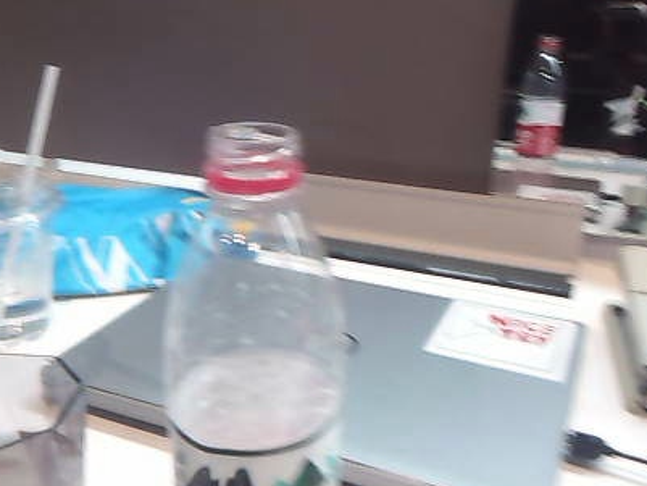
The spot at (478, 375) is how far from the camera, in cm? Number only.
48.2
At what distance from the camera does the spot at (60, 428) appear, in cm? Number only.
29.1
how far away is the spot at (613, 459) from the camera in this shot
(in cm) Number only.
44.3
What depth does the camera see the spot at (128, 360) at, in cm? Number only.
49.1
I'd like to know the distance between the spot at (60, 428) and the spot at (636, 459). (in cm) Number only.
31.6
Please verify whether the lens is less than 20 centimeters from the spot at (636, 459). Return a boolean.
False
